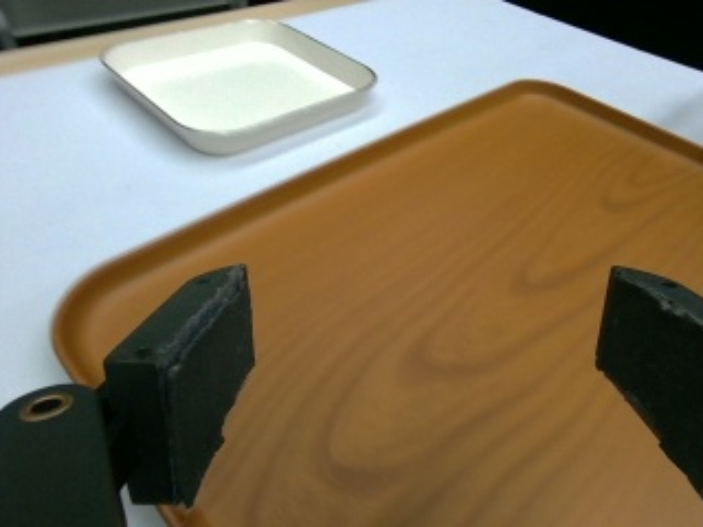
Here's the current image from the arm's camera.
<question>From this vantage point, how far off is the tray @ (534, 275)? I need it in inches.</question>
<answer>9.2</answer>
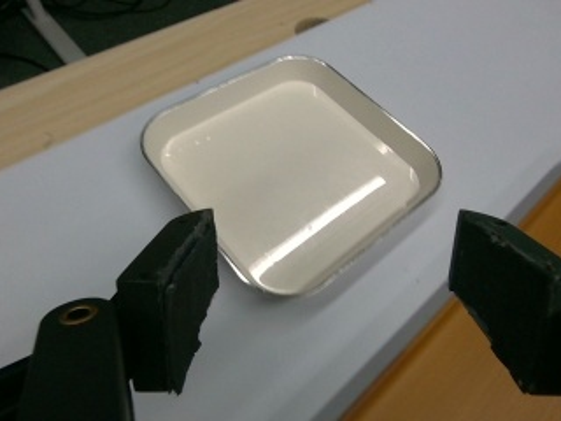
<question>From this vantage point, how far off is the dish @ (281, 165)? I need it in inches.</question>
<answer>10.2</answer>
